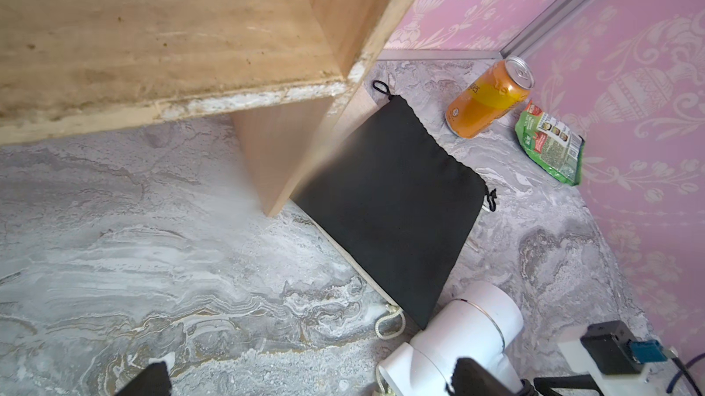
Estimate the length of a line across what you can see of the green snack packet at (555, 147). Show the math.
Actual size ≈ 14.0 cm
Endpoints: (519, 117), (580, 167)
Apparent size = √((580 - 519)² + (167 - 117)²) = 79 px
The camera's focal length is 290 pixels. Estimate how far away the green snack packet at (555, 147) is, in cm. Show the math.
Distance from the camera = focal length · actual size / apparent size = 290 · 14.0 / 79 = 51.4 cm
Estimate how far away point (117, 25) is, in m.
0.118
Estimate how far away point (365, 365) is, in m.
0.322
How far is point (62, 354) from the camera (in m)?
0.244
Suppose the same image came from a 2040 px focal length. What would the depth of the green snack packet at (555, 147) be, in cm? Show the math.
Distance from the camera = focal length · actual size / apparent size = 2040 · 14.0 / 79 = 361.5 cm
